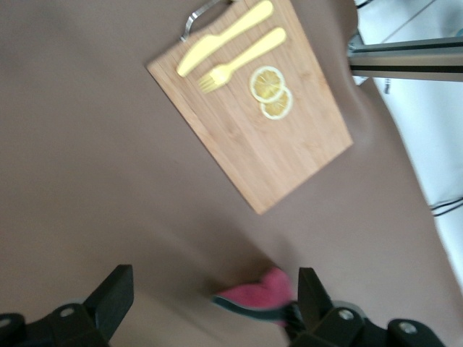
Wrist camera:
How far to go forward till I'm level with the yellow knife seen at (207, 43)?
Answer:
Around 272mm.
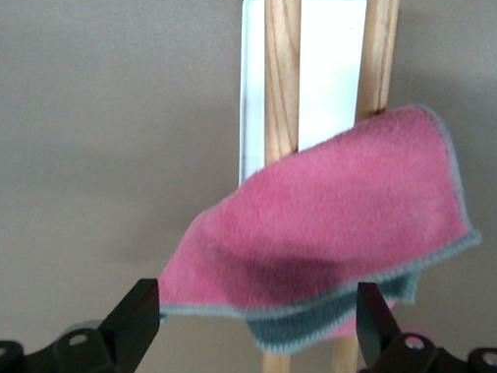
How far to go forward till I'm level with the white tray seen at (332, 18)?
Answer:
Around 113mm.
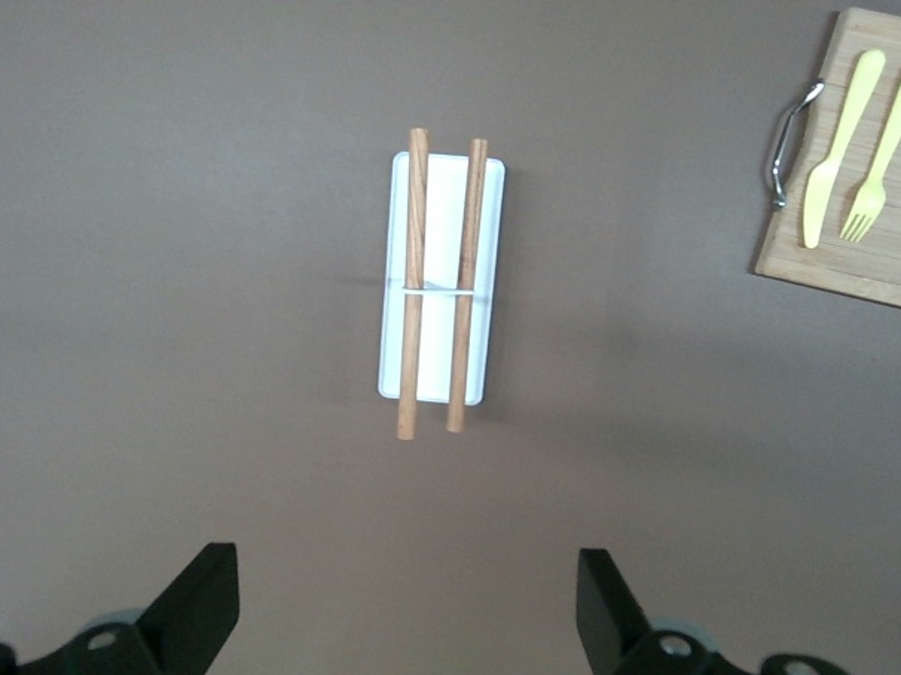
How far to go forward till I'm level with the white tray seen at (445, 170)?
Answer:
Around 397mm.
